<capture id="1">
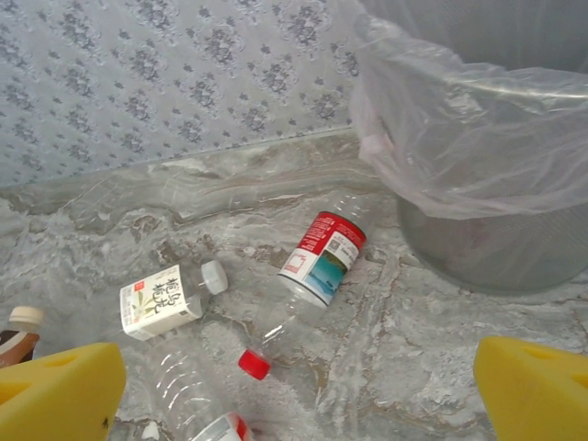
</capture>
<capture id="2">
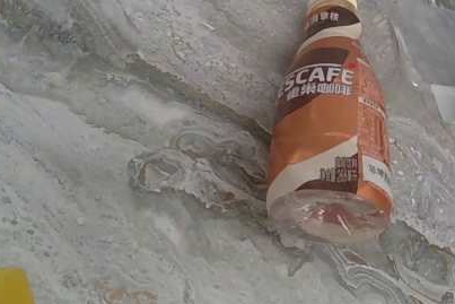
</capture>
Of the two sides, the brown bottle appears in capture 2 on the right.
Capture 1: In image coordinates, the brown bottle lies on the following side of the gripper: left.
